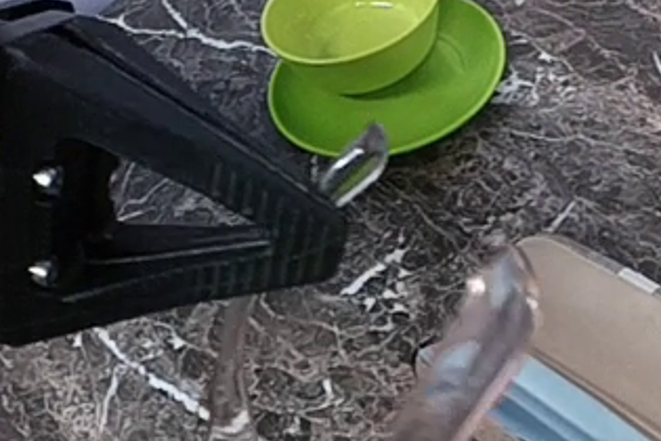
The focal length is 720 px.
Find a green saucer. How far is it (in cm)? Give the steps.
Location: (424, 106)
Edges: (283, 134), (502, 41)
Size in pixels = sqrt((502 - 283)^2 + (134 - 41)^2) = 238 px
Real size ≈ 14.4 cm
Distance = focal length * real size / size in pixels = 720 * 14.4 / 238 = 43.6 cm
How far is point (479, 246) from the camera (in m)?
0.364
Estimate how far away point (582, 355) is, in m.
0.298
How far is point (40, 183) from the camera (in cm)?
13.7
